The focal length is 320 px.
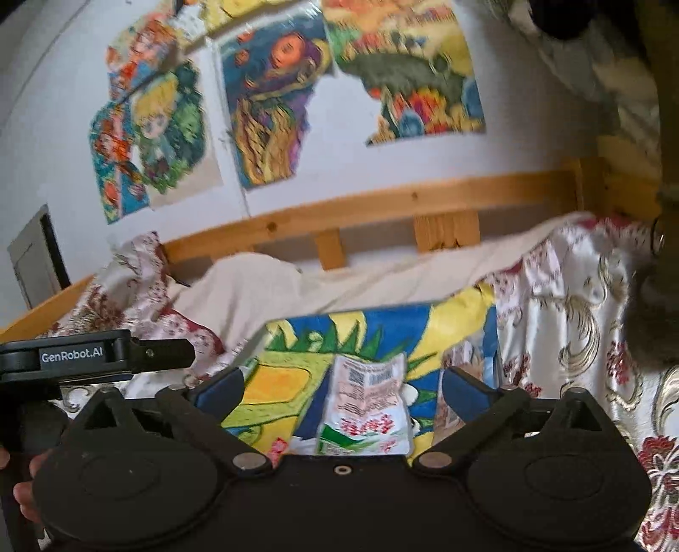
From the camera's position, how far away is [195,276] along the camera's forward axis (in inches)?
28.20

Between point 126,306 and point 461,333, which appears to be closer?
point 461,333

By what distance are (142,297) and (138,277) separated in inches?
1.75

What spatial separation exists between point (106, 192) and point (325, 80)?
0.756 metres

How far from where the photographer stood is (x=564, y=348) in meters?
0.274

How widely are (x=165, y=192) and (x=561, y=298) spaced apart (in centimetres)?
86.8

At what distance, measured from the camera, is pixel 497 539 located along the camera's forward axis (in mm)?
34

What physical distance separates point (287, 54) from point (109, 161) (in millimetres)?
638

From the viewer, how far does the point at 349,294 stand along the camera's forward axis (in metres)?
0.517

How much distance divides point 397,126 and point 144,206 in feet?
2.273

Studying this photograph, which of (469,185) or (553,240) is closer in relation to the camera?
(553,240)

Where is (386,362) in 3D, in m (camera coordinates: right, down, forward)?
(0.053, 0.085, 0.380)

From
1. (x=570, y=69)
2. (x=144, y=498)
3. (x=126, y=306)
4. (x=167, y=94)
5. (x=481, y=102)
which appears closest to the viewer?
(x=144, y=498)

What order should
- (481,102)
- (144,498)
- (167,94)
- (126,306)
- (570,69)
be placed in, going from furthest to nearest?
1. (167,94)
2. (126,306)
3. (481,102)
4. (570,69)
5. (144,498)

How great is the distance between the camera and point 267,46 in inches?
20.28

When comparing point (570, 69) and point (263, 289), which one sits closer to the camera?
point (570, 69)

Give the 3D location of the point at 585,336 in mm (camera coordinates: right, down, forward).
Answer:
(243, 44, 249)

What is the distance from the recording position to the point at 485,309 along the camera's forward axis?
357 millimetres

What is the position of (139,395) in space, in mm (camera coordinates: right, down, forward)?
(-302, 152, 383)

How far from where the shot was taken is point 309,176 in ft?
2.044

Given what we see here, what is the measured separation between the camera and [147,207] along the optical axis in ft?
2.434

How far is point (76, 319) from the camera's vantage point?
416 mm

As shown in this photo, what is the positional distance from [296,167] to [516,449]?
2.138 ft
